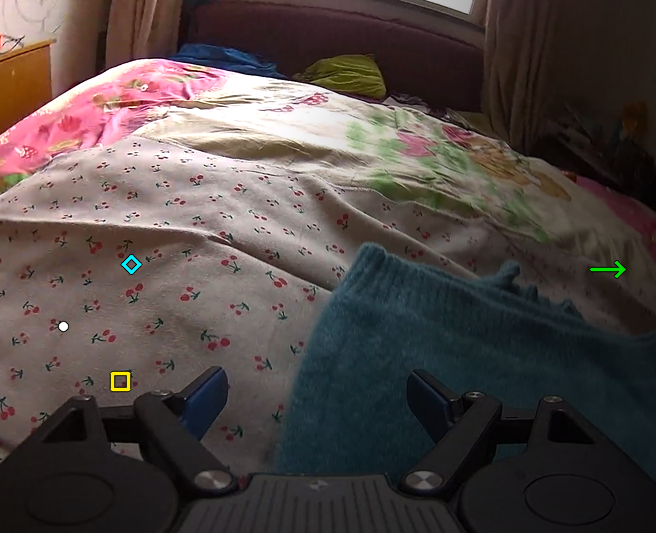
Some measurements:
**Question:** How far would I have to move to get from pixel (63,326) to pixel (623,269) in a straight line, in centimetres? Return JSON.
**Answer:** {"answer_cm": 72.5}

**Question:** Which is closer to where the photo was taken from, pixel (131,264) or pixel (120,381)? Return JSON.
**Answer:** {"answer": "pixel (120,381)"}

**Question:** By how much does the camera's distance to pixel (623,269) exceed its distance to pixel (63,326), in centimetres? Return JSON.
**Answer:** {"answer_cm": 25.5}

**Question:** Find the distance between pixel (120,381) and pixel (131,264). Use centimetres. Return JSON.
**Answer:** {"answer_cm": 10.0}

